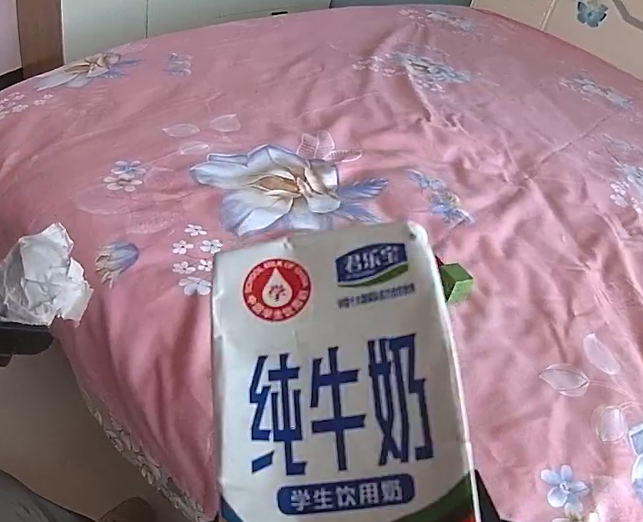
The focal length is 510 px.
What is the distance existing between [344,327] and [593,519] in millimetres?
386

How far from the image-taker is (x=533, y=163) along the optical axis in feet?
2.790

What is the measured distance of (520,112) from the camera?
1071 mm

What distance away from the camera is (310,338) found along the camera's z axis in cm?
10.0

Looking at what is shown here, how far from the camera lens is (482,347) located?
488 millimetres

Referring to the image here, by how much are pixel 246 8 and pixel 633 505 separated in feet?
8.484

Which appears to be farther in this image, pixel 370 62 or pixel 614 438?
pixel 370 62

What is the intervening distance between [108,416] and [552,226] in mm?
665

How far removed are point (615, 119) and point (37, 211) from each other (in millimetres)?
1385

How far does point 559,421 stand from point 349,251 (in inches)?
16.11

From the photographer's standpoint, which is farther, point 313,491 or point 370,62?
point 370,62

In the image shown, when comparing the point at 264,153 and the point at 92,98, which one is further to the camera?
the point at 92,98

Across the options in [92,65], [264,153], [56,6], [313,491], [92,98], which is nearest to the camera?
[313,491]

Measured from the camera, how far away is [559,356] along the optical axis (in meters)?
0.493

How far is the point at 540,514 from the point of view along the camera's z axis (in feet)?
1.141

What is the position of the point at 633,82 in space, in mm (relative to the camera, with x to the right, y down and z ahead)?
(1198, -777, 1680)

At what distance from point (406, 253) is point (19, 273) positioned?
164 mm

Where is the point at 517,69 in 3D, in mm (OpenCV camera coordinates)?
(565, -598, 1386)

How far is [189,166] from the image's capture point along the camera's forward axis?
25.78 inches

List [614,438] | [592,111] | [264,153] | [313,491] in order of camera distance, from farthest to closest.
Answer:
1. [592,111]
2. [264,153]
3. [614,438]
4. [313,491]

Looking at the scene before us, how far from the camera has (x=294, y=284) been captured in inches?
4.18

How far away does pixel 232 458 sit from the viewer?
88mm

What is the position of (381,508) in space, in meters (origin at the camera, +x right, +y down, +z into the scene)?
(0.010, 0.042, 0.080)
